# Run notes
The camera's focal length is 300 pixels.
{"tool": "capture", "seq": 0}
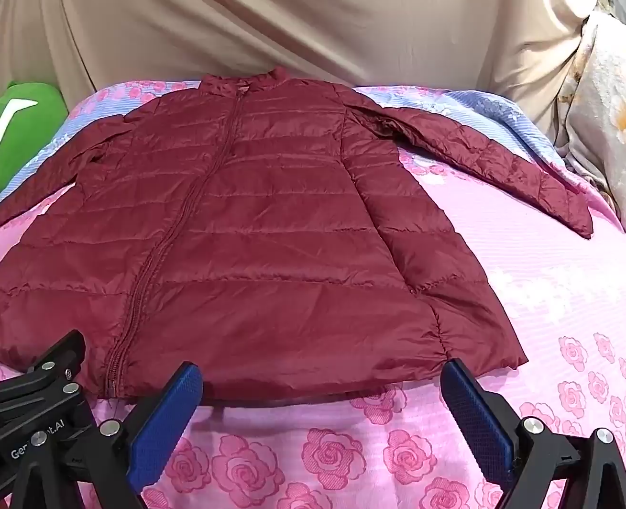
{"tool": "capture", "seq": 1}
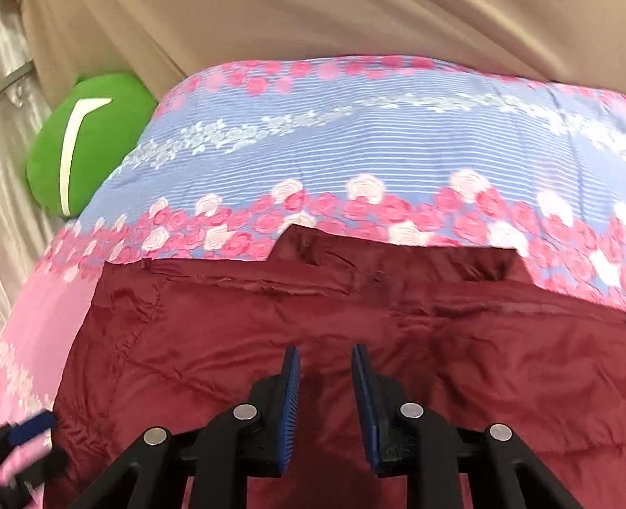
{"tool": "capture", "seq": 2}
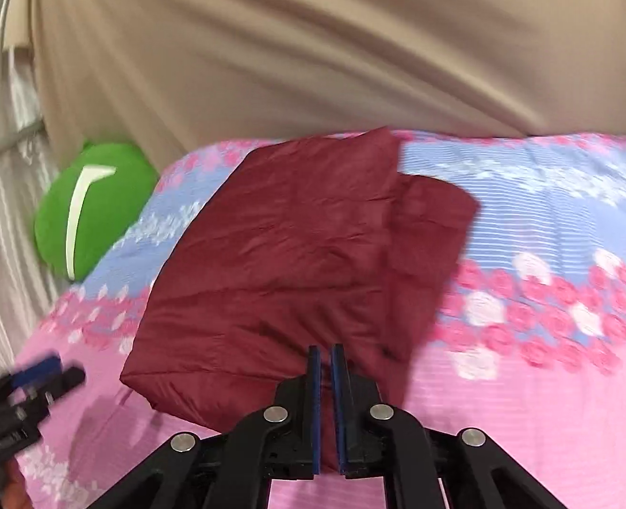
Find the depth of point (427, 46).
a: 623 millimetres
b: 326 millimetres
b
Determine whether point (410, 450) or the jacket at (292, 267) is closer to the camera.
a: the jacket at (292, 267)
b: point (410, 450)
b
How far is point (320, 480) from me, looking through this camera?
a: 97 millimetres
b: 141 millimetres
b
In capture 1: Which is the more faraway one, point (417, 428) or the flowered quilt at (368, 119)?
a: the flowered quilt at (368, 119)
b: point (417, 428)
a
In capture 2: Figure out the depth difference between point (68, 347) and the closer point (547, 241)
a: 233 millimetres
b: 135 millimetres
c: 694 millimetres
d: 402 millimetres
b
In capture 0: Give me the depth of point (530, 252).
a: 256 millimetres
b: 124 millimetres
a
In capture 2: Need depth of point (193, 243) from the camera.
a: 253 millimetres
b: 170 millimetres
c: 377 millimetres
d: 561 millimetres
a
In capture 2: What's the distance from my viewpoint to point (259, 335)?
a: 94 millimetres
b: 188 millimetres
b
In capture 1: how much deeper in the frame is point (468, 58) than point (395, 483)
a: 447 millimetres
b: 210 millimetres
b
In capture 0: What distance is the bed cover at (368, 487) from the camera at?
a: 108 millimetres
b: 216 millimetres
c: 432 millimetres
a
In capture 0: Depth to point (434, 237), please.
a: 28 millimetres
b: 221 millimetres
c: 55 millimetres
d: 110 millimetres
b
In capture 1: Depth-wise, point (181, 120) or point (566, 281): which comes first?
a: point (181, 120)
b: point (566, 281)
b
